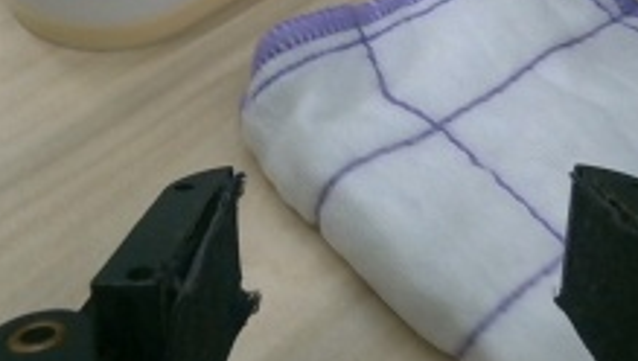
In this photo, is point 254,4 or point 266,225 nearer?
point 266,225

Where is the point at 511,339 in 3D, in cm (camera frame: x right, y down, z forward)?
(4.1, 3.3, 13.1)

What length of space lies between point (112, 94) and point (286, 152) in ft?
0.18

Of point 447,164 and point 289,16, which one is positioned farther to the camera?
point 289,16

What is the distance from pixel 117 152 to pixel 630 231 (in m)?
0.13

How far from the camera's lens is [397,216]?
0.14 metres

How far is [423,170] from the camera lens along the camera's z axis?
150 millimetres

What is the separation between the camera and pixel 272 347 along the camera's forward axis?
0.14 m

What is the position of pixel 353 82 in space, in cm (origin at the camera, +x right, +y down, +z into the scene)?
(0.9, -2.5, 16.2)

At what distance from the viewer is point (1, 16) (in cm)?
19.0

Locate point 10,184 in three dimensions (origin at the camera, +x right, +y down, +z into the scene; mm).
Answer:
(-75, 1, 159)

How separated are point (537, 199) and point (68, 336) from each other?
0.12 meters

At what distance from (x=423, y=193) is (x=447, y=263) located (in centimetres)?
1.8

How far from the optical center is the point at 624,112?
0.17 m

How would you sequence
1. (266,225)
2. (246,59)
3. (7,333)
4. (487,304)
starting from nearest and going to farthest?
(7,333) → (487,304) → (266,225) → (246,59)

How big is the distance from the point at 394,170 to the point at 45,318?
0.308 feet

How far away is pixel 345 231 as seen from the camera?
0.480 feet

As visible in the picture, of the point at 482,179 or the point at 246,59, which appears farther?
the point at 246,59

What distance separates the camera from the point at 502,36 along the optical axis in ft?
0.58

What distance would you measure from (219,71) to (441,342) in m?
0.10

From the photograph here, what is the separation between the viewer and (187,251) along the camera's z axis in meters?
0.08

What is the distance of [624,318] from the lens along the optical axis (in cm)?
8.1

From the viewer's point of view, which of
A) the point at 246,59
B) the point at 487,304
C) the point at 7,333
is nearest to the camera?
the point at 7,333
